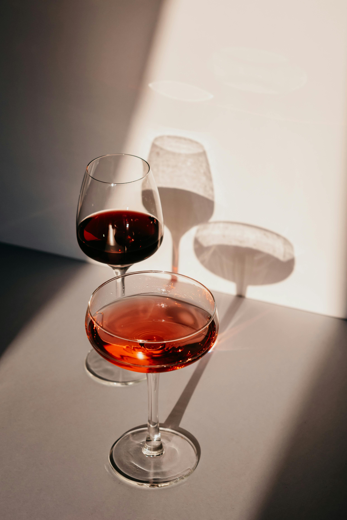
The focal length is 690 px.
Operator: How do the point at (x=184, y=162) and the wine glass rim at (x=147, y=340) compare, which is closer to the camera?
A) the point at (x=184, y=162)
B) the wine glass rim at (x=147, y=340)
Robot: B) the wine glass rim at (x=147, y=340)
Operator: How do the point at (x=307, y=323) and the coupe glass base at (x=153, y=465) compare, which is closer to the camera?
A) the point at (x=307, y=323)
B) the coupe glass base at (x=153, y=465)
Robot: B) the coupe glass base at (x=153, y=465)
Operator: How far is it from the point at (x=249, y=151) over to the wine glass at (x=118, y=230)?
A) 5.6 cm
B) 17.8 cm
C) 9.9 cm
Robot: B) 17.8 cm
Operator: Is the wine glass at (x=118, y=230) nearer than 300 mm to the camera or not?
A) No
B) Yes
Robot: A) No
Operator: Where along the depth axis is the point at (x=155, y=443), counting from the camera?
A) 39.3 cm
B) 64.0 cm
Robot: B) 64.0 cm
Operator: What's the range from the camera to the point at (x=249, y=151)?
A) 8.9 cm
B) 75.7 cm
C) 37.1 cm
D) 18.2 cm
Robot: B) 75.7 cm
